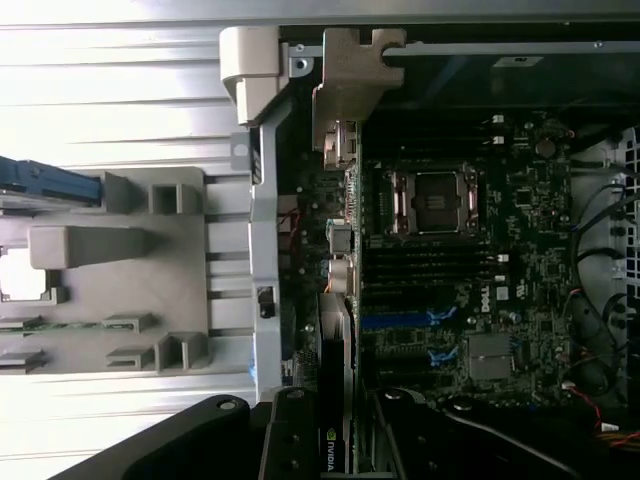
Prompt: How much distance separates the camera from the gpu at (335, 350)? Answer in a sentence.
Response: Measured from the camera, the gpu at (335, 350) is 13.4 cm away.

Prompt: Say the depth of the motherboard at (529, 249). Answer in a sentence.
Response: The depth of the motherboard at (529, 249) is 40.0 cm.

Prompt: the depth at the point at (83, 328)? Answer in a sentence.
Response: The range from the camera to the point at (83, 328) is 38.3 cm.

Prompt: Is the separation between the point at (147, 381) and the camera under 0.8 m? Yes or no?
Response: yes

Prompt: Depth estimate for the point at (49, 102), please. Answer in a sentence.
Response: The point at (49, 102) is at a depth of 40.1 cm.

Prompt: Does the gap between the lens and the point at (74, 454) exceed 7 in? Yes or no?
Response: yes

